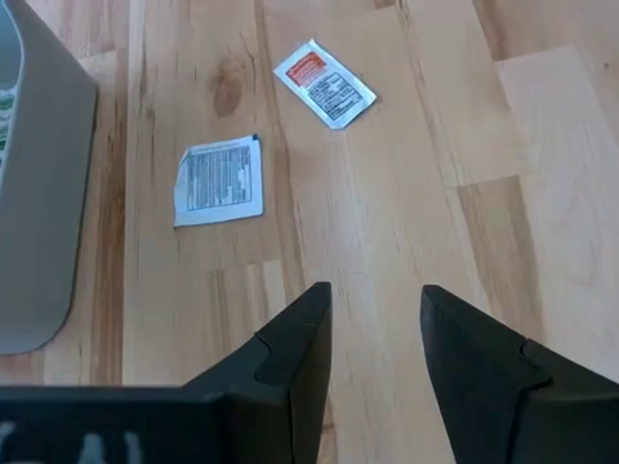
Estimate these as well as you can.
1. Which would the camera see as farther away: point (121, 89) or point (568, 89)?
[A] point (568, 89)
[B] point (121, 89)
B
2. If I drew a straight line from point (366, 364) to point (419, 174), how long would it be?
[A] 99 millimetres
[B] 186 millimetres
A
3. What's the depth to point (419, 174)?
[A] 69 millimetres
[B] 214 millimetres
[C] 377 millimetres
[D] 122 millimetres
B
